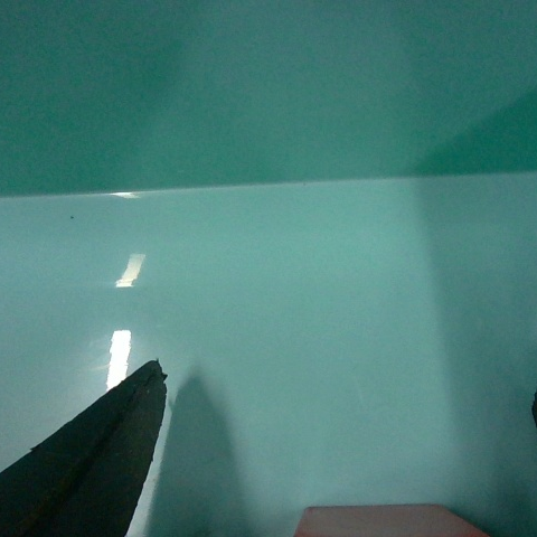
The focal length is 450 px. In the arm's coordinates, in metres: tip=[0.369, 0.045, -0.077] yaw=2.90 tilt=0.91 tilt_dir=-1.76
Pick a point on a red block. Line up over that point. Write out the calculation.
Red block: at (380, 519)
Spot straight below the gripper: (348, 384)
Error right in the picture ≈ 0.006 m
Error up in the picture ≈ -0.028 m
Picture right, in the arm's axes = (cos(yaw), sin(yaw)) = (cos(2.90), sin(2.90)) = (-0.971, 0.239)
Picture up, in the arm's axes = (-sin(yaw), cos(yaw)) = (-0.239, -0.971)
Move = error right * picture right + error up * picture up = 0.006 * (-0.971, 0.239) + (-0.028) * (-0.239, -0.971) = (0.001, 0.029) m
New position = tip + move = (0.369, 0.045) + (0.001, 0.029) = (0.370, 0.074) m
Length of the move = sqrt(0.001^2 + 0.029^2) = 0.029 m
Lined up already (within 0.02 m)? 0.029 >= 0.02, so no
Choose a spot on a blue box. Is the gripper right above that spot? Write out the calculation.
Blue box: at (302, 101)
Spot straight below the gripper: (348, 384)
Error right in the picture ≈ -0.010 m
Error up in the picture ≈ 0.056 m
Picture right, in the arm's axes = (cos(yaw), sin(yaw)) = (cos(2.90), sin(2.90)) = (-0.971, 0.239)
Picture up, in the arm's axes = (-sin(yaw), cos(yaw)) = (-0.239, -0.971)
Move = error right * picture right + error up * picture up = -0.010 * (-0.971, 0.239) + 0.056 * (-0.239, -0.971) = (-0.004, -0.057) m
New position = tip + move = (0.369, 0.045) + (-0.004, -0.057) = (0.365, -0.012) m
Length of the move = sqrt((-0.004)^2 + (-0.057)^2) = 0.057 m
Lined up (within 0.02 m)? 0.057 >= 0.02, so no
